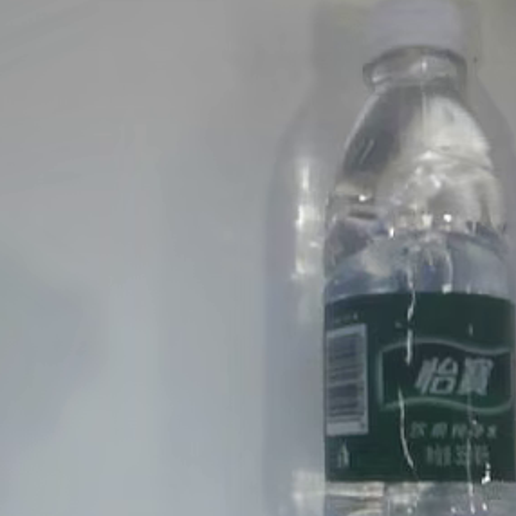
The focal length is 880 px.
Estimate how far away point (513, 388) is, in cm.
26.5
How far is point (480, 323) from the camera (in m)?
0.254
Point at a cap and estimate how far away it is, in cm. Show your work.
Pixel: (405, 20)
Opposite edges: (369, 28), (465, 24)
Size in the image = √((465 - 369)² + (28 - 24)²) = 96 px
Real size ≈ 3.0 cm
Distance = focal length · real size / size in the image = 880 · 3.0 / 96 = 27.5 cm
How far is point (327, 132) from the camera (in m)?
0.312
